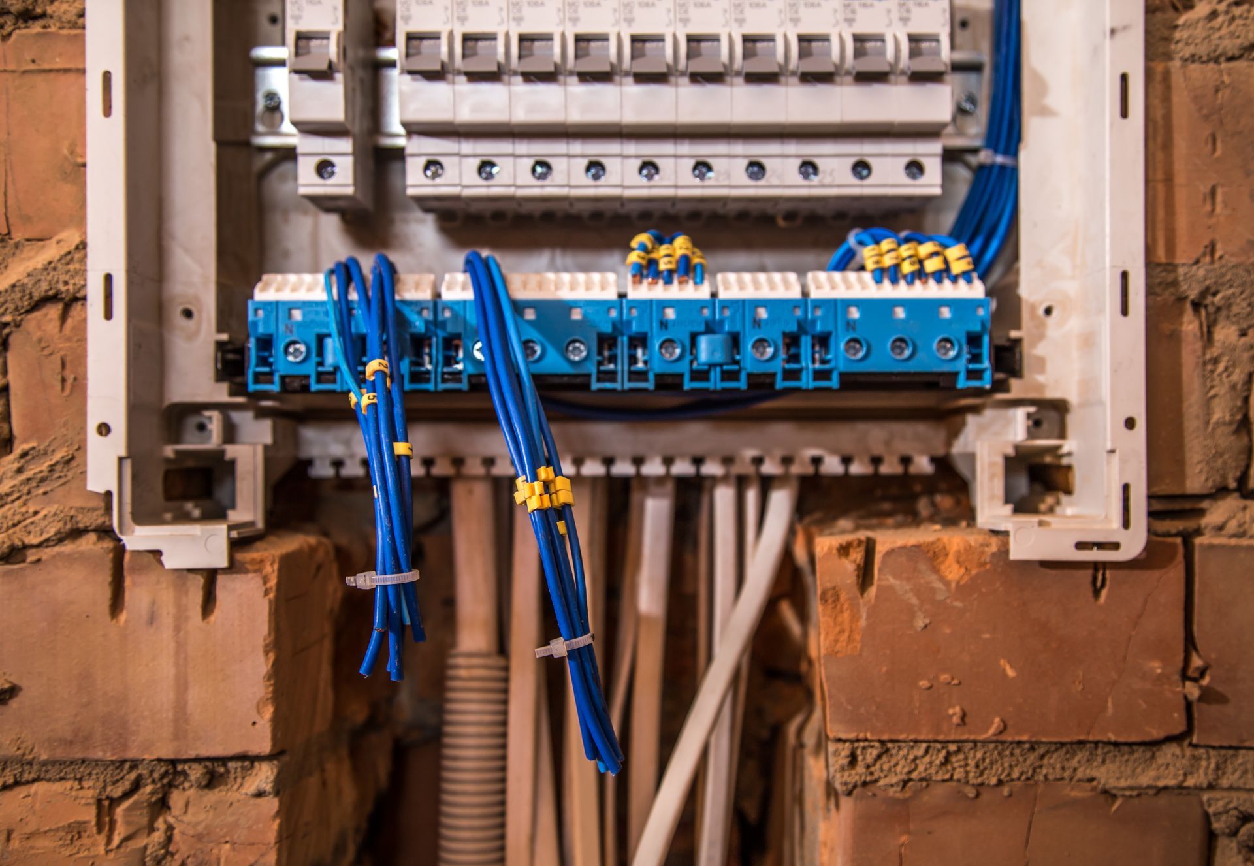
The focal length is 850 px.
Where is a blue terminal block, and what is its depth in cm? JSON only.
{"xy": [648, 332], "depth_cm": 28.4}
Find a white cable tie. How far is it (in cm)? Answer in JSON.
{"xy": [380, 579], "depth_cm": 24.8}
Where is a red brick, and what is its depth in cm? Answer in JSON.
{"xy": [997, 641], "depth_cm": 28.1}
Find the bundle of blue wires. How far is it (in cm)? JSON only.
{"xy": [541, 504], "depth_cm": 25.1}
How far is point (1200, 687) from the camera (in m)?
0.28
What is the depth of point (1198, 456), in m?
0.28
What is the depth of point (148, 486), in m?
0.28
